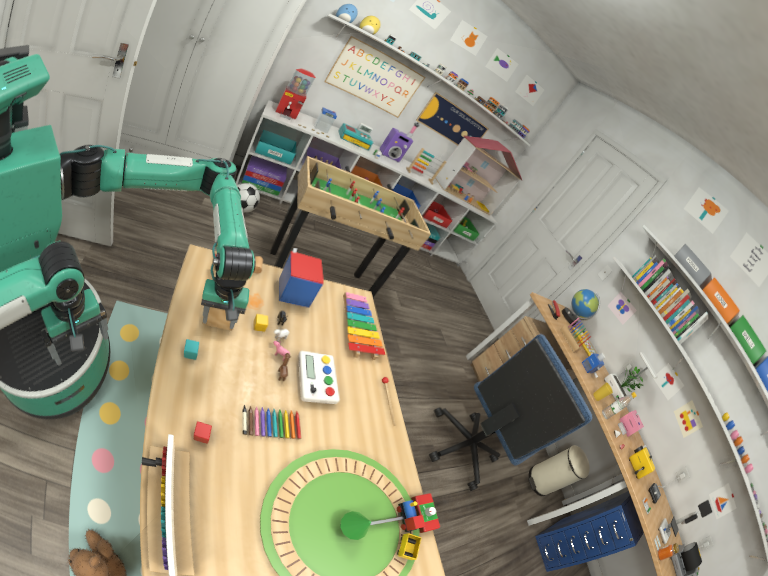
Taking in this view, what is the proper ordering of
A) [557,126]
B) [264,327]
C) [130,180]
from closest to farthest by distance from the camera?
[130,180], [264,327], [557,126]

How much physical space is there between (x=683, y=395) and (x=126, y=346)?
3091 millimetres

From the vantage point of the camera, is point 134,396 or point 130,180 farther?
point 134,396

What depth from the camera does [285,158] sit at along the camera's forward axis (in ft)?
7.37

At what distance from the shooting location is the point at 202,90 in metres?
1.57

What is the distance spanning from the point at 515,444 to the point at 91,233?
2362 mm

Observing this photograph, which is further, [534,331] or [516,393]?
[534,331]

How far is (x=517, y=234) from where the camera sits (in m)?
2.95

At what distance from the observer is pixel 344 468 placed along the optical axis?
31.67 inches

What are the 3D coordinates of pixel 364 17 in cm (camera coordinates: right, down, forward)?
(-14.9, -206.9, 188.1)

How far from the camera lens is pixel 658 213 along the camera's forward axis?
5.737 feet

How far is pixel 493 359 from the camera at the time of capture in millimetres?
2181

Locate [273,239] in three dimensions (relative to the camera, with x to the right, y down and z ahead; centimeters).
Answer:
(-76.8, -33.7, 215.5)

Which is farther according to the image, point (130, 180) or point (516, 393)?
point (516, 393)

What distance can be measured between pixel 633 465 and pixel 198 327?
6.947 feet

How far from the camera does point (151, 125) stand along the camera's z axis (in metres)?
1.61

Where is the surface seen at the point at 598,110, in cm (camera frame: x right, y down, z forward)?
(201.3, -166.6, 226.6)

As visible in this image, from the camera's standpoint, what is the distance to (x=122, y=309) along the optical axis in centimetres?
119.2

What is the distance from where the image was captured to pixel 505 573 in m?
1.21

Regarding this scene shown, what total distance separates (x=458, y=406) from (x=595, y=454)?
1140 millimetres

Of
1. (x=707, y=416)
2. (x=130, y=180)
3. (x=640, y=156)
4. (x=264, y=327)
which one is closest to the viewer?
(x=130, y=180)

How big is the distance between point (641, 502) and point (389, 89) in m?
3.33

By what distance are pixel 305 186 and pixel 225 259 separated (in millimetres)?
977
